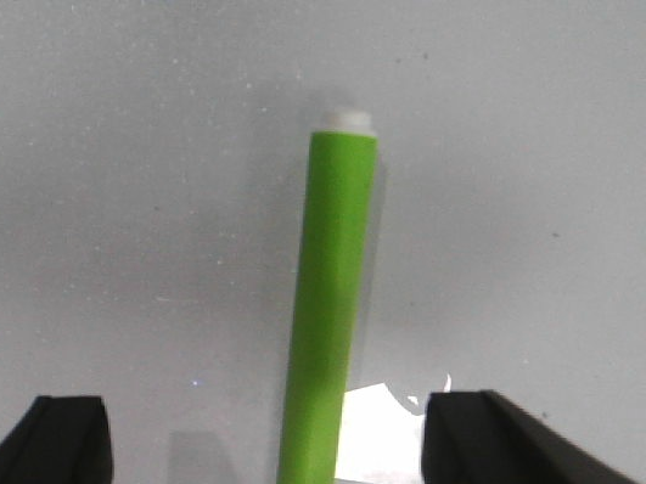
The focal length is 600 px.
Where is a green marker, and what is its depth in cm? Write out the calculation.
Location: (342, 158)
Edges: (291, 343), (349, 349)
Span in the image = sqrt((349 - 291)**2 + (349 - 343)**2) = 58 px
True span ~ 1.4 cm
Distance = focal length * true span / span in the image = 600 * 1.4 / 58 = 14.5 cm
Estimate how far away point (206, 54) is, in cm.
14.8
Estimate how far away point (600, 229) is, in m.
0.15
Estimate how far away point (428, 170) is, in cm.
15.0
